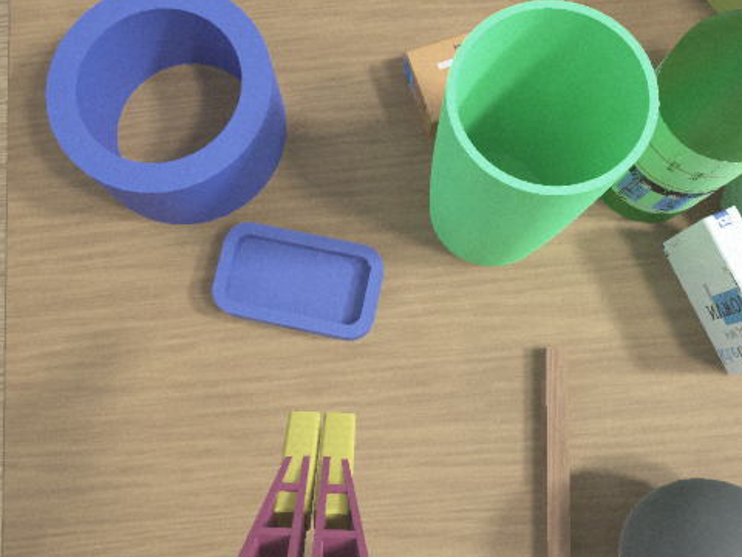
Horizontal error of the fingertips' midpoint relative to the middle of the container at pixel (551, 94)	12.7 cm
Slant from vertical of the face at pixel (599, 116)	1°
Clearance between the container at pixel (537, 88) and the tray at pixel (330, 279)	3.1 cm
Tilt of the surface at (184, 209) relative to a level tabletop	90°
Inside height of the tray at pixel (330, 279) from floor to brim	0.8 cm
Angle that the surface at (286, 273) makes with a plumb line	90°
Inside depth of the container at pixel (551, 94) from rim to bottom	11.4 cm
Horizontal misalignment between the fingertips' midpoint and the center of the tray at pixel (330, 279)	7.0 cm
